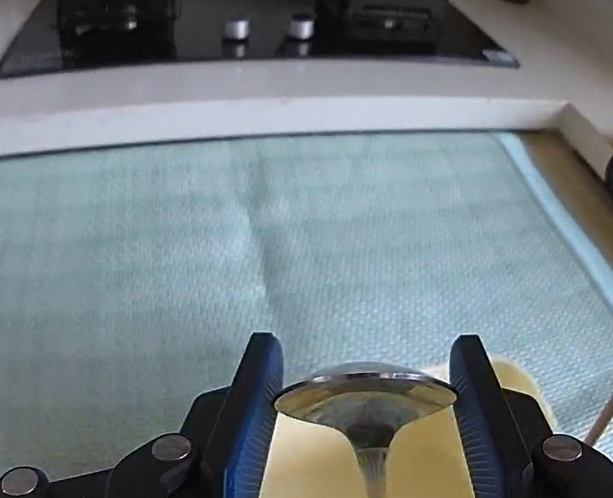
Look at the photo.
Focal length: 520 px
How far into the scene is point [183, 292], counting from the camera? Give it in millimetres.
451
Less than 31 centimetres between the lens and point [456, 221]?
No.
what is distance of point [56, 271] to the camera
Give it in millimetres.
450
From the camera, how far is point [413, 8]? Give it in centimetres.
76.8
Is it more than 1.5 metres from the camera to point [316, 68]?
No.
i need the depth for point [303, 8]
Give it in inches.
30.8
